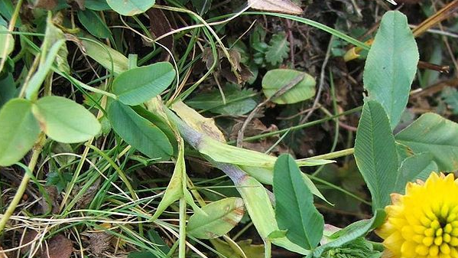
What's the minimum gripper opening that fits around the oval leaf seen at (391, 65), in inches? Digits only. 0.3
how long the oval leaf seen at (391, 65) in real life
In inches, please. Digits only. 0.7
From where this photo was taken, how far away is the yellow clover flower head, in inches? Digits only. 4.7
